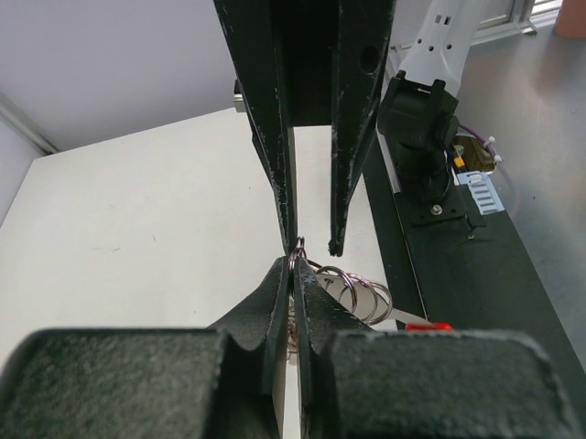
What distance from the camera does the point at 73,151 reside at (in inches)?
30.23

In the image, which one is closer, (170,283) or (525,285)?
(525,285)

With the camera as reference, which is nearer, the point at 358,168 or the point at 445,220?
the point at 358,168

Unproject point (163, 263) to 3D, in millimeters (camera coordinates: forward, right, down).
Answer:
(544, -199, 59)

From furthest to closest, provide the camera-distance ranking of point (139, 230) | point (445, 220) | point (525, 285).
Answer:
point (139, 230)
point (445, 220)
point (525, 285)

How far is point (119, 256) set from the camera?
57.4 cm

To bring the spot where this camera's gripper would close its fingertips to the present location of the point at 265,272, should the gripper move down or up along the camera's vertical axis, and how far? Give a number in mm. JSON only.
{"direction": "down", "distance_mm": 47}

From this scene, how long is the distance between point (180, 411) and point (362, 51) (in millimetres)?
137

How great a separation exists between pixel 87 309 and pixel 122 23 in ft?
1.598

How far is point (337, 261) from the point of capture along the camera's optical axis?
47.9 cm

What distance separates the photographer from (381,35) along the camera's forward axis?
132 millimetres

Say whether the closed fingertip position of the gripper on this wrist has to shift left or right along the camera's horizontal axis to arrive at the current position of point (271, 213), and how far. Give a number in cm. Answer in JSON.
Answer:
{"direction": "left", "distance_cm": 3.4}

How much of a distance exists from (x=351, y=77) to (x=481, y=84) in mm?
561

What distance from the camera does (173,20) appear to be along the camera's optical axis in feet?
2.043

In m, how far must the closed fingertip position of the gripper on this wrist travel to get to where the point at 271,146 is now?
0.050

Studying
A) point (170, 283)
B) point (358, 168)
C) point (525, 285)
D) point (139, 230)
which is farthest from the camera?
point (139, 230)

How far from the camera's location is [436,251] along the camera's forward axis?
17.59 inches

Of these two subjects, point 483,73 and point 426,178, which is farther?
point 483,73

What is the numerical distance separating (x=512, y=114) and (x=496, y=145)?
0.224 feet

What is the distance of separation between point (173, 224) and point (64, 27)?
1.318ft

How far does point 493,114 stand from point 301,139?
30.4 centimetres

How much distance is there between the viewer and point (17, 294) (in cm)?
58.2

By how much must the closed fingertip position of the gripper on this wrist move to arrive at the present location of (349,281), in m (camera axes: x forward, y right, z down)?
(0.003, 0.025, 0.007)

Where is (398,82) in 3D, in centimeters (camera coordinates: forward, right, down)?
(41.2, 12.0, -16.4)

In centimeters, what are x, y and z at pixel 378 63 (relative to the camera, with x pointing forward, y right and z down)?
(13.6, 3.2, -6.1)

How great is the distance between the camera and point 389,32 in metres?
0.132

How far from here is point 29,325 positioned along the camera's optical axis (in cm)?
54.3
